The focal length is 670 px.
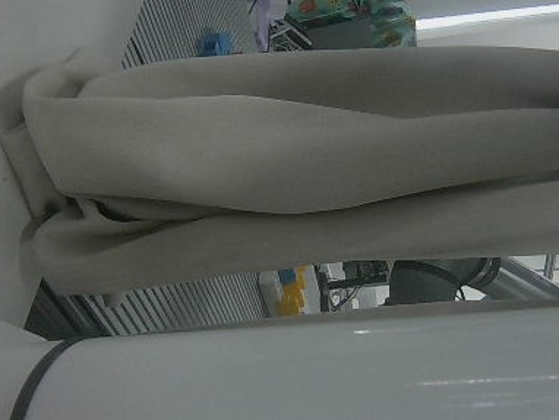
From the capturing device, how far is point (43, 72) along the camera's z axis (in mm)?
710

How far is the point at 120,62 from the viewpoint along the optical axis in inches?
38.03

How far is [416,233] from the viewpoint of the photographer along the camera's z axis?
653mm

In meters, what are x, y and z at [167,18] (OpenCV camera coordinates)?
(-0.192, -0.331, 1.187)

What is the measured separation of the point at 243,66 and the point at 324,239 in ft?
0.65

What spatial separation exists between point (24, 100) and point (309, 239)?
30.1 cm

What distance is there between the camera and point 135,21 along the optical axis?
1037 millimetres

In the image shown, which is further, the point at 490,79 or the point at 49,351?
the point at 490,79

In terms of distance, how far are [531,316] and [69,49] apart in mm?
675

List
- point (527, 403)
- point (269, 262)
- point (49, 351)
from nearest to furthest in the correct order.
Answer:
point (527, 403) < point (49, 351) < point (269, 262)

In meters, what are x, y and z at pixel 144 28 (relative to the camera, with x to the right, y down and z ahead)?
(-0.210, -0.282, 1.070)

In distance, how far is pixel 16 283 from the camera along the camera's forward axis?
0.66 meters

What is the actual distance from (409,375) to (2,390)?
0.622 ft

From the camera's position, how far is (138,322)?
933 millimetres

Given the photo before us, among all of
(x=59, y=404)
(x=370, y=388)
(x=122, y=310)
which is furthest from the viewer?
(x=122, y=310)

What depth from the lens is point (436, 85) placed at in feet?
2.24

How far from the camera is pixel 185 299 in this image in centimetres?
113.7

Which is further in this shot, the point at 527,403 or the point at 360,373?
the point at 360,373

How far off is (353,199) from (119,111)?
228mm

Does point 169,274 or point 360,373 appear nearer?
point 360,373

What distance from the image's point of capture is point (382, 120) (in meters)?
0.65

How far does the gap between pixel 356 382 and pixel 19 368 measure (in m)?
0.17

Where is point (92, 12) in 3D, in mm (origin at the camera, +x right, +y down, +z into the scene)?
(-239, -253, 888)
